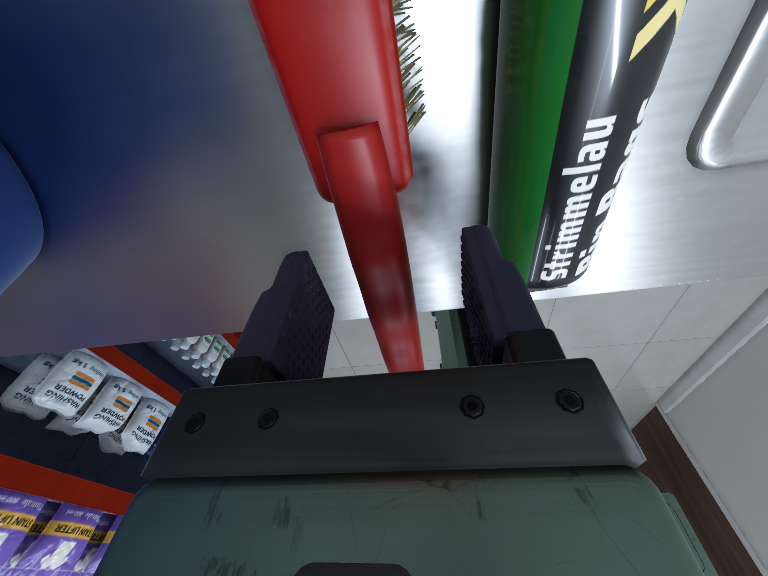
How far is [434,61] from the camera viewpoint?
0.13 m

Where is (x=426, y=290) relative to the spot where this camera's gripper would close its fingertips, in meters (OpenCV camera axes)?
(0.029, 0.008, 0.094)

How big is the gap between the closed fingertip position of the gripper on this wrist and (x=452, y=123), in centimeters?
8.0

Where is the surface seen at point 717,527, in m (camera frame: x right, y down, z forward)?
(2.107, 1.513, 1.908)

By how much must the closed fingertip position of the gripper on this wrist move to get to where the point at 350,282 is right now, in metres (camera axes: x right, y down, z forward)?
(-0.027, 0.002, 0.090)

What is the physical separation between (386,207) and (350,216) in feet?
0.04

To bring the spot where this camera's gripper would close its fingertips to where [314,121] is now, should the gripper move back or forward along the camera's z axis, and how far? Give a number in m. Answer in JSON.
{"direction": "back", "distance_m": 0.042}

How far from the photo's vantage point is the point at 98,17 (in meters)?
0.12

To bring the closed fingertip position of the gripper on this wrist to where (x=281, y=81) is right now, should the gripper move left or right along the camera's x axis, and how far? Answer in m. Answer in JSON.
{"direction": "left", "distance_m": 0.031}

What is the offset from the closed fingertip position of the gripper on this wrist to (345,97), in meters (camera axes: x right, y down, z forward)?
(-0.013, -0.047, -0.047)

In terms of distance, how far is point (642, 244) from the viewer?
0.630 feet

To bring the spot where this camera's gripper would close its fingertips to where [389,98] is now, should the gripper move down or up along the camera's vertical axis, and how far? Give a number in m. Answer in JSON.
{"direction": "up", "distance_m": 0.048}

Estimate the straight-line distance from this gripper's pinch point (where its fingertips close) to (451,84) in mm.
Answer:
89

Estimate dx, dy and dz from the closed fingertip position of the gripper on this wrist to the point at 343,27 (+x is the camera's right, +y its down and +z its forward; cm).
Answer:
(-1.3, -5.8, -5.7)

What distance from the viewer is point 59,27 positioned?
12.3cm

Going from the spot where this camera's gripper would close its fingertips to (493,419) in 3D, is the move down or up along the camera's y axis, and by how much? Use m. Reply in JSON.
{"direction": "down", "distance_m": 0.031}

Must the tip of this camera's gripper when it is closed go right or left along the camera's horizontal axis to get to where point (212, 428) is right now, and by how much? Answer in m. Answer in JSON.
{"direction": "left", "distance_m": 0.040}

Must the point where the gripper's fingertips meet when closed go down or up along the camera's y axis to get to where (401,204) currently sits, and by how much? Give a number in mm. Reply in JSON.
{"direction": "up", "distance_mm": 42}

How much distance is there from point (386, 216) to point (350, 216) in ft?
0.04

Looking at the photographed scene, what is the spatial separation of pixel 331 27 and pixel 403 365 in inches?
5.36
